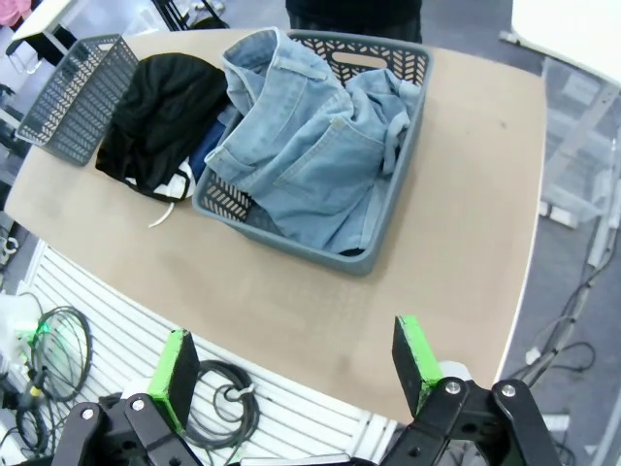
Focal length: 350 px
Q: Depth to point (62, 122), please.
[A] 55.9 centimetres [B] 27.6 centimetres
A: [A] 55.9 centimetres
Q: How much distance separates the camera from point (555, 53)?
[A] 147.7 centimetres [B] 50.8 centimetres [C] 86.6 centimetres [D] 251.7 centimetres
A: [B] 50.8 centimetres
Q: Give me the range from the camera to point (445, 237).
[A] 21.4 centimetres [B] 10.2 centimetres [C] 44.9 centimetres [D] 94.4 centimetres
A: [C] 44.9 centimetres
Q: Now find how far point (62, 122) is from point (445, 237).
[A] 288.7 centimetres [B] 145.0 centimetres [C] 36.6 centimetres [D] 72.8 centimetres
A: [D] 72.8 centimetres
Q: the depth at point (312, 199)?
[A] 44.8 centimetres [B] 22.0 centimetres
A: [A] 44.8 centimetres
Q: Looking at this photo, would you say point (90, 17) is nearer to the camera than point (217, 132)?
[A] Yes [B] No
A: [B] No
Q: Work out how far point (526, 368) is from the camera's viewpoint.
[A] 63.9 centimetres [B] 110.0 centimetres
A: [B] 110.0 centimetres
